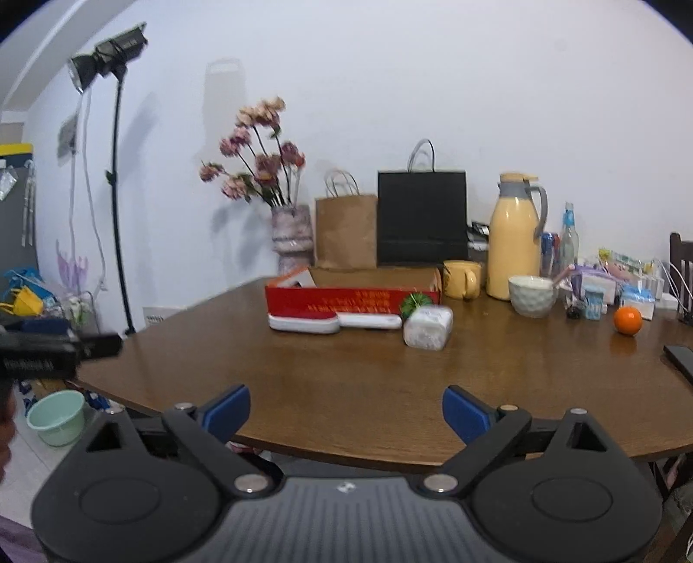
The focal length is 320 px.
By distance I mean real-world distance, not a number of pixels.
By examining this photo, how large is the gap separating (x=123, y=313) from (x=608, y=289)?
2.06 metres

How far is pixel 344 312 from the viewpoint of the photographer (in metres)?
0.58

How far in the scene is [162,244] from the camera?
125.4cm

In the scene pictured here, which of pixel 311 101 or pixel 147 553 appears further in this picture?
pixel 311 101

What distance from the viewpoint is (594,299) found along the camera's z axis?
54.8 cm

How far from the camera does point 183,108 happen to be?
1.04 meters

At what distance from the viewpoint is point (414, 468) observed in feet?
0.82

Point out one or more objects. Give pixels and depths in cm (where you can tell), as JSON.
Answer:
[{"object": "yellow mug", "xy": [462, 279], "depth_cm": 72.6}, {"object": "orange", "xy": [627, 321]}, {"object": "clear plastic container", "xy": [428, 327]}, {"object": "red open cardboard box", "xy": [347, 301], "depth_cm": 57.1}]

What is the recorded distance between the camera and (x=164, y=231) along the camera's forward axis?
1232 millimetres

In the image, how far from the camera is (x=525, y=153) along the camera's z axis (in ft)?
2.58

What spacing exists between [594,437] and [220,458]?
0.316 ft

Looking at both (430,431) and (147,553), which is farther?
(430,431)

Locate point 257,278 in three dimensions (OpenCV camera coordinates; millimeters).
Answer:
(-312, -115, 1075)

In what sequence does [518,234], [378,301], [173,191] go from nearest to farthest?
[378,301], [518,234], [173,191]

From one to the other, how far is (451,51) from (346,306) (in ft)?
2.98

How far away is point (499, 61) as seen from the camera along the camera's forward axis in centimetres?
70.8

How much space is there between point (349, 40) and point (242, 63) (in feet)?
1.40

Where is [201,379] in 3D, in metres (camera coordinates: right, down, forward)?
(-0.200, 0.091, 0.401)
